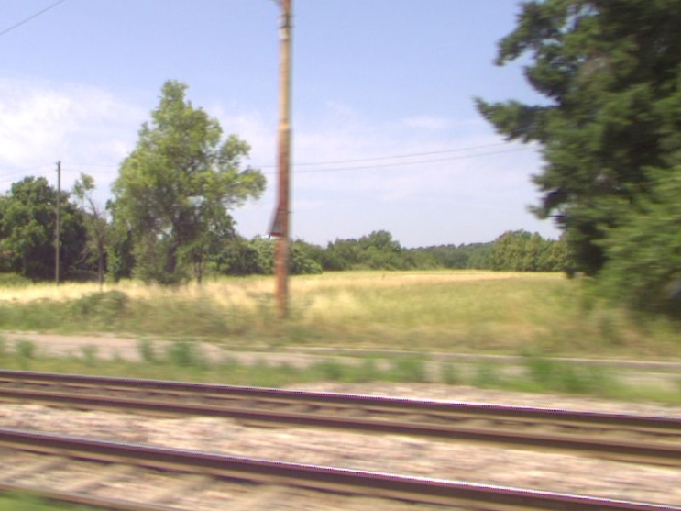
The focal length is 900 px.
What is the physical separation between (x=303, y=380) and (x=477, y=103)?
16272 mm

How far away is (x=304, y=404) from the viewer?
10.2 metres

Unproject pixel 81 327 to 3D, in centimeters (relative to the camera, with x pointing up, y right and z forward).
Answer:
(-171, -650, 2180)

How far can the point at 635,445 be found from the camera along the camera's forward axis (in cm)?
854

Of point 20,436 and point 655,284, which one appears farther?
point 655,284

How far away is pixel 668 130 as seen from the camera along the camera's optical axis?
73.9 ft

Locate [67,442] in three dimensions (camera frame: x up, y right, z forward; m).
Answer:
(-1.50, -2.28, 7.23)

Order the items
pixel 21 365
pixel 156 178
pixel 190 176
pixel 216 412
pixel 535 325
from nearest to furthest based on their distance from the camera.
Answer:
pixel 216 412 → pixel 21 365 → pixel 535 325 → pixel 156 178 → pixel 190 176

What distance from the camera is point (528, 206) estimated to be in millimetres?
23272

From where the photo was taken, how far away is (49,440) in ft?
24.0

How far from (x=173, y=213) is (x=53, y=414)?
34.6 m

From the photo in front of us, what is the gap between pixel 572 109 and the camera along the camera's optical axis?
82.2 feet

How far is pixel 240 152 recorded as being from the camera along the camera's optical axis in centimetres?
4399

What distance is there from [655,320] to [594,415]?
9493 millimetres

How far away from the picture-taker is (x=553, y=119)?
24779mm

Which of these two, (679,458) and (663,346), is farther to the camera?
(663,346)

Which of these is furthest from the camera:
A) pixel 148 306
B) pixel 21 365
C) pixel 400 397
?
pixel 148 306

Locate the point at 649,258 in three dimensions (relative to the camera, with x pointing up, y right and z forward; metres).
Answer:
(-0.06, 5.37, 17.29)

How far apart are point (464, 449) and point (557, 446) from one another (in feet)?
2.66

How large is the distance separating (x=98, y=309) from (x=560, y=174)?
38.0 feet

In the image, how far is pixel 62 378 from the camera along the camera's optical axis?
11.6 metres

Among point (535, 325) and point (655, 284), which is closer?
point (655, 284)

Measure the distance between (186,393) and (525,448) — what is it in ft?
14.8
